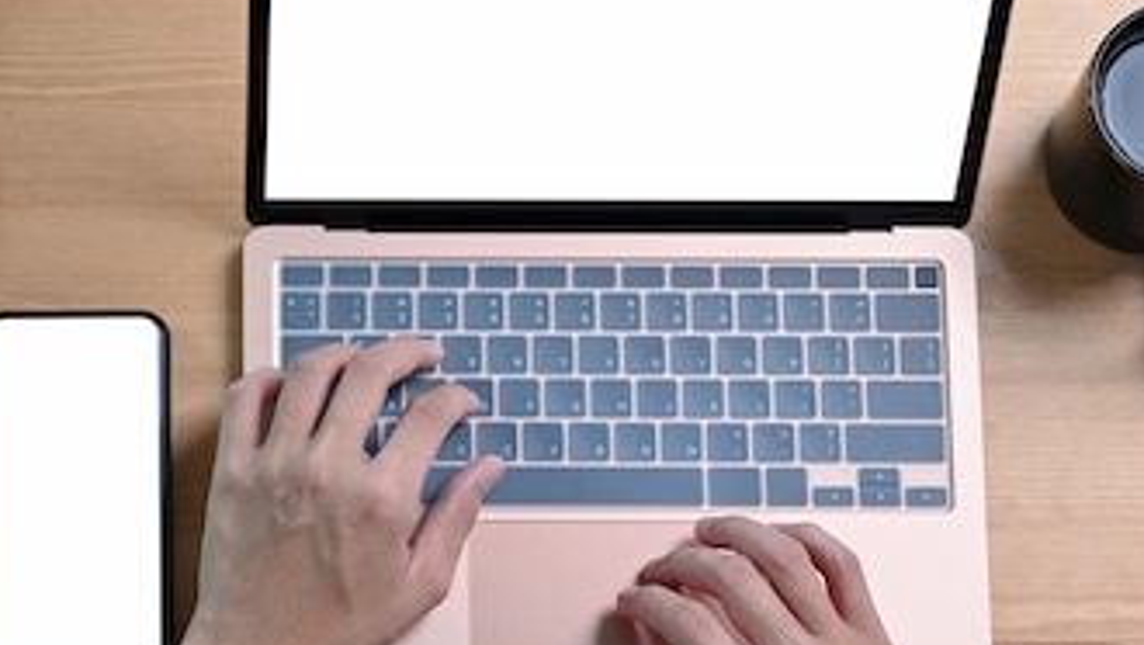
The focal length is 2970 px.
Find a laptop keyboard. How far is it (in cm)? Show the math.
Position in the image: (660, 379)
Opposite edges: (286, 331), (944, 414)
Apparent size = sqrt((944 - 286)^2 + (414 - 331)^2) = 663 px
True size ≈ 26.6 cm
Distance from the camera = focal length * true size / apparent size = 2970 * 26.6 / 663 = 119.2 cm
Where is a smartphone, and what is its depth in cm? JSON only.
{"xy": [74, 501], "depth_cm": 118.1}
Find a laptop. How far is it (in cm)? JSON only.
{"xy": [646, 220], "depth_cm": 119.2}
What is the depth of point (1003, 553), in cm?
119.4
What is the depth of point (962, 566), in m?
1.18
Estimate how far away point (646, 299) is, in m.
1.20
